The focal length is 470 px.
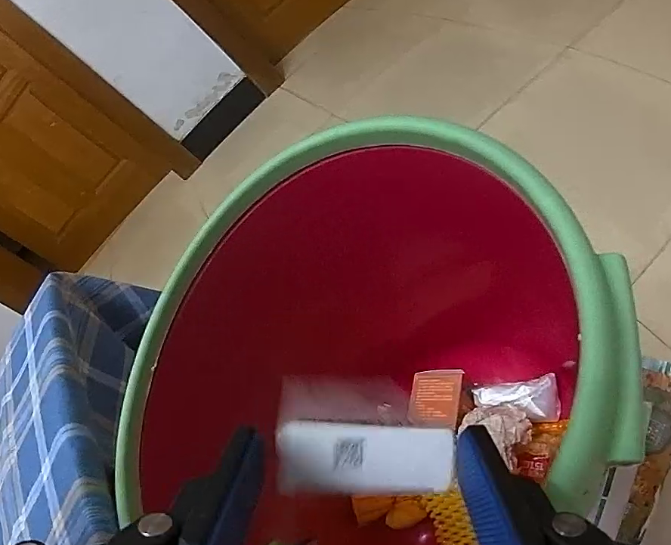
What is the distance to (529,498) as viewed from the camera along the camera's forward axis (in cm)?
7.8

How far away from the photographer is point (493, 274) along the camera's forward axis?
0.875 ft

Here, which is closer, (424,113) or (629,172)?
(629,172)

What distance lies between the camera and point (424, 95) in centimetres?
115.2

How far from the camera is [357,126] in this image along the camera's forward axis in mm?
222

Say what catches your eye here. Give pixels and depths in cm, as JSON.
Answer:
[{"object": "white medicine box", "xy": [363, 459], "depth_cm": 10.5}, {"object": "flat printed package", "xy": [657, 437], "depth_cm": 27.2}]

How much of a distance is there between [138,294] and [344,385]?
10.50 inches

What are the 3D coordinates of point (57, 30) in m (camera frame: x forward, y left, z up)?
(1.207, 0.936, 0.839)

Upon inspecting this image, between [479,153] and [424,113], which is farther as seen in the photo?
[424,113]

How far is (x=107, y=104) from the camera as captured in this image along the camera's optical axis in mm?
1445

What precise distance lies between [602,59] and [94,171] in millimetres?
1868

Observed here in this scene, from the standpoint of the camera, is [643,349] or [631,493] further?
[643,349]

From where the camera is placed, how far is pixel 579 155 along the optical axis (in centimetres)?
78.0

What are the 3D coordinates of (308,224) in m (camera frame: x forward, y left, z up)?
(0.274, 0.016, 0.028)

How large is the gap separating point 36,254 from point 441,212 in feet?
7.208

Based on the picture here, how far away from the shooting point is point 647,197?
2.148 ft

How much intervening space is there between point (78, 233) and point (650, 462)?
2.177 m

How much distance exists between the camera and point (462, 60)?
1146mm
